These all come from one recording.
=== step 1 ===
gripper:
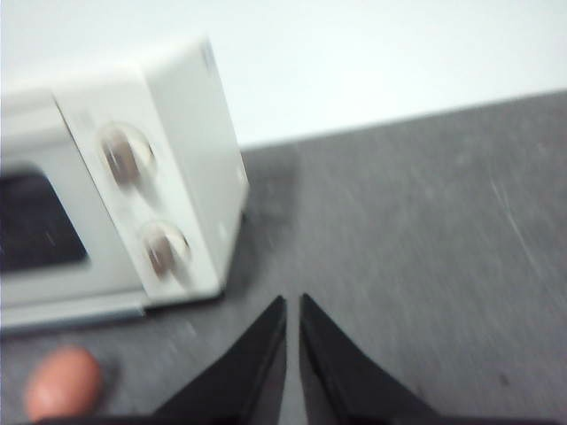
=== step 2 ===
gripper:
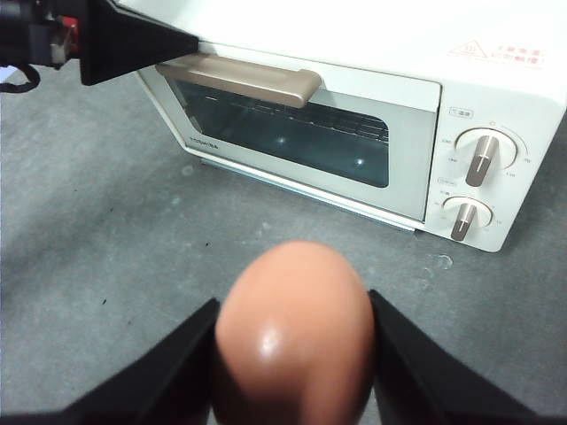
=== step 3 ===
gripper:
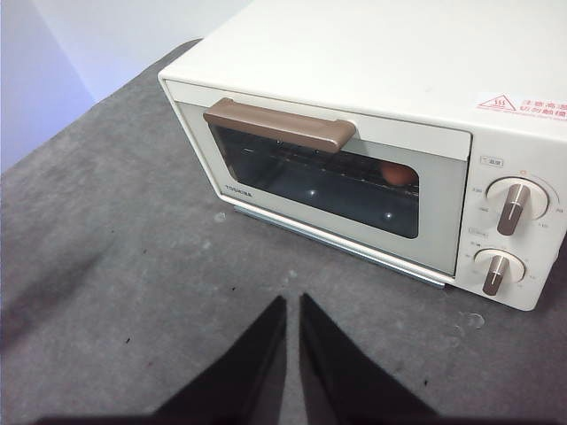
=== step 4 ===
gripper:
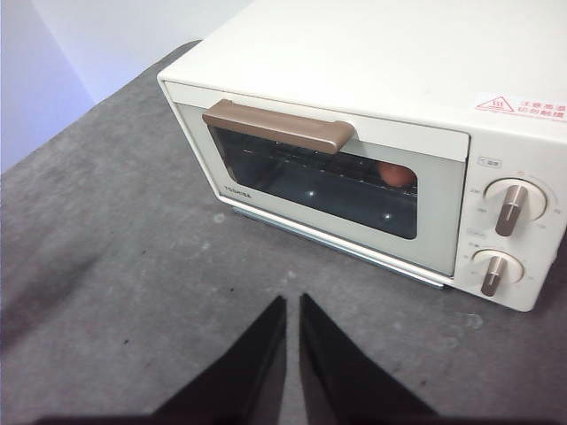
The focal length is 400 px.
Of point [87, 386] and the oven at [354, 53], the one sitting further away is point [87, 386].
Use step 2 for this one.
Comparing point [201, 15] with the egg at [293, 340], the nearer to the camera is the egg at [293, 340].
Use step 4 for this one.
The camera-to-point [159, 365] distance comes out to 15.9 in.
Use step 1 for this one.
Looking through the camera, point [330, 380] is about 2.9 in away.
